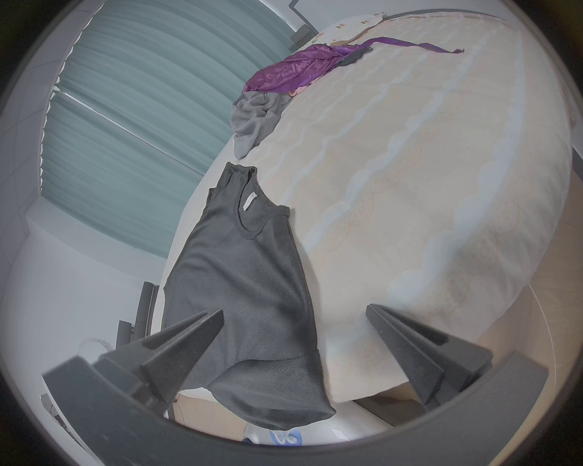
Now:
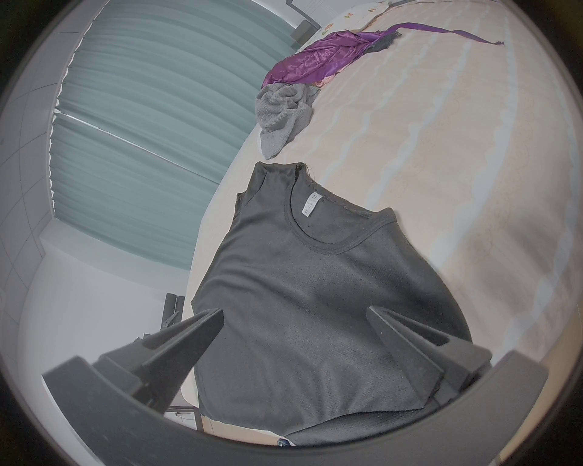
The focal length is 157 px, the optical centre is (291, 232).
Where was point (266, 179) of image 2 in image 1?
[232, 178]
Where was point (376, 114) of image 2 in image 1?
[311, 128]
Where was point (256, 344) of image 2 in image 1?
[200, 311]
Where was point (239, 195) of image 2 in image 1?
[211, 189]
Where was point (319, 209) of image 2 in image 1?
[252, 205]
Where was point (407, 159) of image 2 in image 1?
[313, 168]
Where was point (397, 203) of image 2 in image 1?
[295, 202]
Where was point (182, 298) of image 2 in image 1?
[158, 286]
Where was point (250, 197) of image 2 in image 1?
[218, 192]
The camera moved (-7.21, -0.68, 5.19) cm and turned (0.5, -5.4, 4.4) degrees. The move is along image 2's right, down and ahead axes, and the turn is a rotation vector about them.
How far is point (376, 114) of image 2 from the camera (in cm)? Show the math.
Same point in image 1: (311, 128)
Lens distortion: too large to triangulate
Depth by eye ≈ 16.2 cm
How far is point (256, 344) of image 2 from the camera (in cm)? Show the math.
Same point in image 1: (200, 311)
Lens distortion: too large to triangulate
Depth by eye ≈ 18.1 cm
